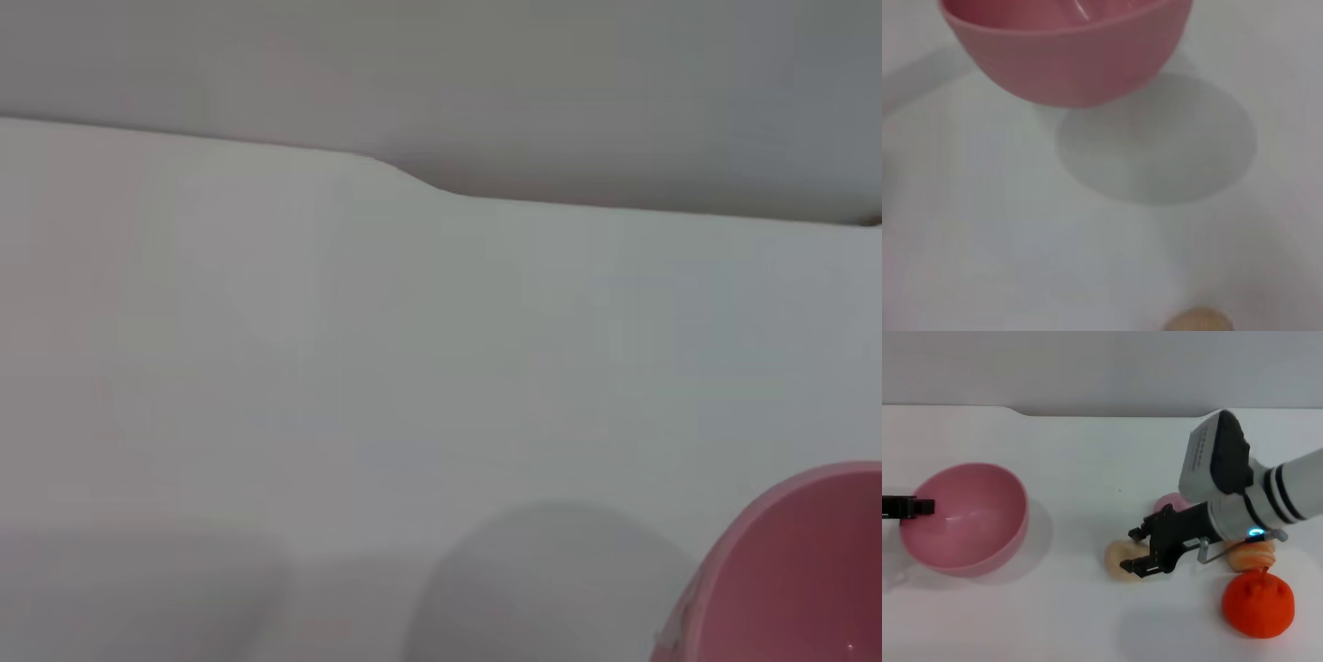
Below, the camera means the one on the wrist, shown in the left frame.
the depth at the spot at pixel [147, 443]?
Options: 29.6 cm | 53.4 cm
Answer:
29.6 cm
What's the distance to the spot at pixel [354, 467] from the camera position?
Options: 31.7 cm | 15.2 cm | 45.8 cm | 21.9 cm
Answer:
31.7 cm
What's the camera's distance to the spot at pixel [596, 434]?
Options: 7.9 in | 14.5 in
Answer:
14.5 in
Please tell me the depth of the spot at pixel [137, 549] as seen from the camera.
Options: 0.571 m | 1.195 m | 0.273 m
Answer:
0.273 m
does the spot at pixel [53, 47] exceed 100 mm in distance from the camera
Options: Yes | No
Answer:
Yes
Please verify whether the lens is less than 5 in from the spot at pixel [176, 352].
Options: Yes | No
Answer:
No
